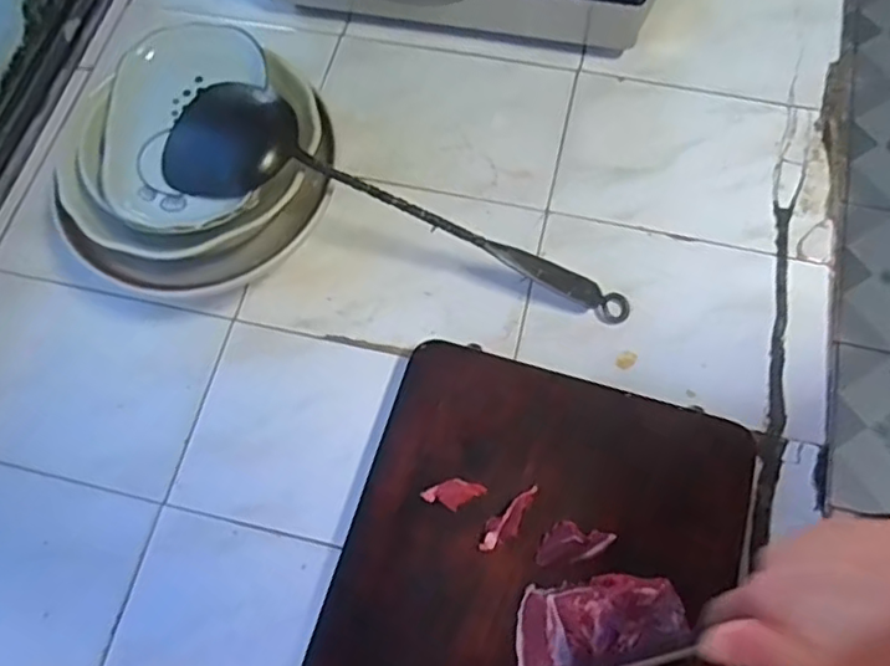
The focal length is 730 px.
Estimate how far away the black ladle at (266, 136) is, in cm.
53.5
